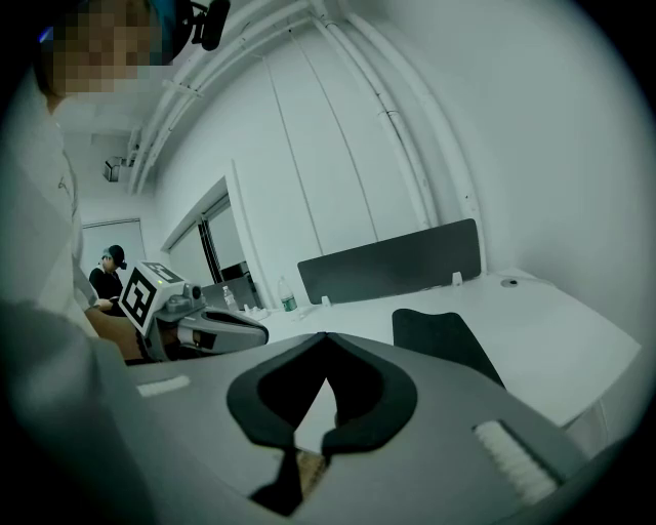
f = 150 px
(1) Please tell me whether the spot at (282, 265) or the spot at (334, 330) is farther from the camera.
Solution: the spot at (282, 265)
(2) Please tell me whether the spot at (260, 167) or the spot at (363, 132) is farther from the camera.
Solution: the spot at (260, 167)
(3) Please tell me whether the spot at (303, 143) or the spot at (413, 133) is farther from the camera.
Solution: the spot at (303, 143)
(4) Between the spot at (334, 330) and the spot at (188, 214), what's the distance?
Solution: 1784 millimetres
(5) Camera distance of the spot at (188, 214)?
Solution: 1245 millimetres
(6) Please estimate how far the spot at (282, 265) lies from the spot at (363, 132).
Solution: 862 millimetres
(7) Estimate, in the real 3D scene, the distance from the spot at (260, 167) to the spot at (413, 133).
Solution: 877 millimetres
